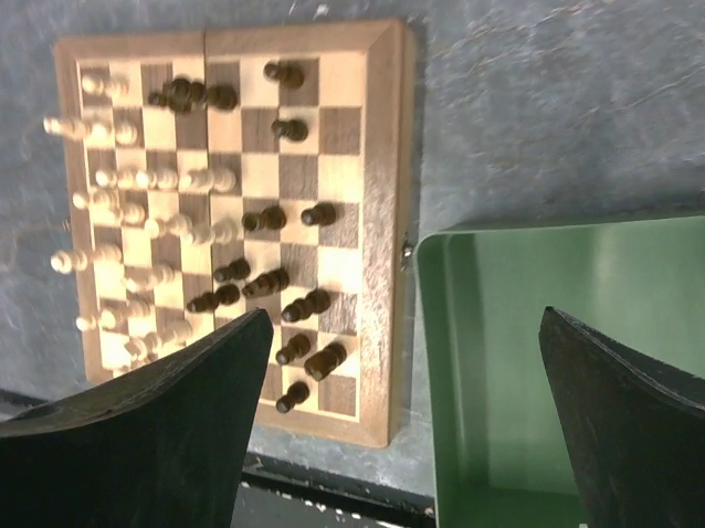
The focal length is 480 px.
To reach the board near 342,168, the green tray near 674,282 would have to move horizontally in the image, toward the left.
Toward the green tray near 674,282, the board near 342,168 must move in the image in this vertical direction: down.
